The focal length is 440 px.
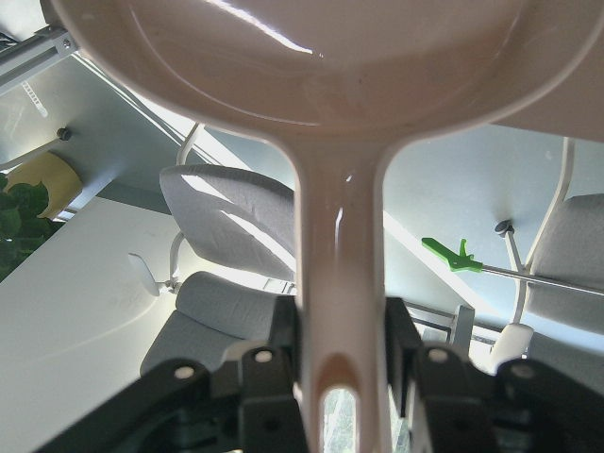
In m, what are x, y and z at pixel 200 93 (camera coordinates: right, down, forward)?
(-0.042, -0.053, 0.175)

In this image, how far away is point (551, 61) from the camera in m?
0.149

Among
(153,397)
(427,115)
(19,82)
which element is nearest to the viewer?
(153,397)

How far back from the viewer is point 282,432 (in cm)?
7.7

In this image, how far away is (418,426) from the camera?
0.090 metres

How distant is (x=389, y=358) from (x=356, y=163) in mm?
61

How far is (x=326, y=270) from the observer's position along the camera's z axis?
135 mm

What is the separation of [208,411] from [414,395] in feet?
0.153

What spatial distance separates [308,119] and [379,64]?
0.119ft

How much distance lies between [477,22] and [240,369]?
152 mm

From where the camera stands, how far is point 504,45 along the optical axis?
16.8cm

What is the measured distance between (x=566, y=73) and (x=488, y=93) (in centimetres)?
2.6

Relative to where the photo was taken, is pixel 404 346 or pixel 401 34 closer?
pixel 404 346

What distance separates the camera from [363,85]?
0.177 meters

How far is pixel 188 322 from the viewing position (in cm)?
117.9

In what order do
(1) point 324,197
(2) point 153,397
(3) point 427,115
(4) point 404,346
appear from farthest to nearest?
1. (3) point 427,115
2. (1) point 324,197
3. (4) point 404,346
4. (2) point 153,397

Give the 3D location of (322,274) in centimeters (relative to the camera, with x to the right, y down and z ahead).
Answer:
(0.5, 1.5, 13.5)

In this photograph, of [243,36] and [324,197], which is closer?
[324,197]

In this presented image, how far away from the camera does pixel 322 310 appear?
0.437 ft

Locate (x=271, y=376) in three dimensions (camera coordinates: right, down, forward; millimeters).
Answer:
(-8, 33, 95)

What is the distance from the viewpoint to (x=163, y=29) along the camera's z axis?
0.172 meters

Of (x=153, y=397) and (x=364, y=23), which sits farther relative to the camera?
(x=364, y=23)

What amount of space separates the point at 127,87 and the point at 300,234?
0.079 metres
